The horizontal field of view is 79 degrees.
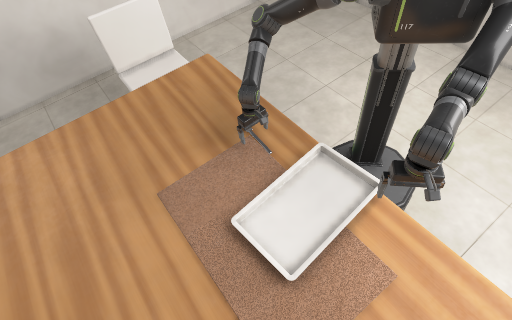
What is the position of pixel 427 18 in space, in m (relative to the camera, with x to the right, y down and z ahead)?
(0.492, -0.406, 0.895)

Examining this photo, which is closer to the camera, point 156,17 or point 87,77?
point 156,17

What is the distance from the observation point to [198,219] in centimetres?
111.9

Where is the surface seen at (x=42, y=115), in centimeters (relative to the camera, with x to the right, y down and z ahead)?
(-187.4, -39.1, 273.7)

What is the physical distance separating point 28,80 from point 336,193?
112.54 inches

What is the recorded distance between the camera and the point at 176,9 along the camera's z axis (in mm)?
3100

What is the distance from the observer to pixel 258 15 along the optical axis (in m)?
1.119

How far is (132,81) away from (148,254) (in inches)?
57.83

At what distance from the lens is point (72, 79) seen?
2.904 meters

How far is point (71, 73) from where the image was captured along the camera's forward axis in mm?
2866

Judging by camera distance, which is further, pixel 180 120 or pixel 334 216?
pixel 180 120

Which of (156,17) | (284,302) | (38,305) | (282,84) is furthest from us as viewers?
(282,84)

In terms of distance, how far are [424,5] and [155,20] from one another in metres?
1.790

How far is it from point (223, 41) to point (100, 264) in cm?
263.4

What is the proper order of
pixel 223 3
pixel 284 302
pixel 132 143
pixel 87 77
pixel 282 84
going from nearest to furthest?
pixel 284 302 < pixel 132 143 < pixel 282 84 < pixel 87 77 < pixel 223 3

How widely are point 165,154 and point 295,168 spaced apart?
0.559m

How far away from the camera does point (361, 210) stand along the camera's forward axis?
3.563ft

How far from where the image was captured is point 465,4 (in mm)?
848

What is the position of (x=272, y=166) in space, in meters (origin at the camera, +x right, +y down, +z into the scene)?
(0.065, 0.026, 1.229)

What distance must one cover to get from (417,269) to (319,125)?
152.6 cm

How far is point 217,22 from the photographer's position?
340.8cm

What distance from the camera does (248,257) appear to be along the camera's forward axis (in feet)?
3.338

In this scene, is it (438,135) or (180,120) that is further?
(180,120)
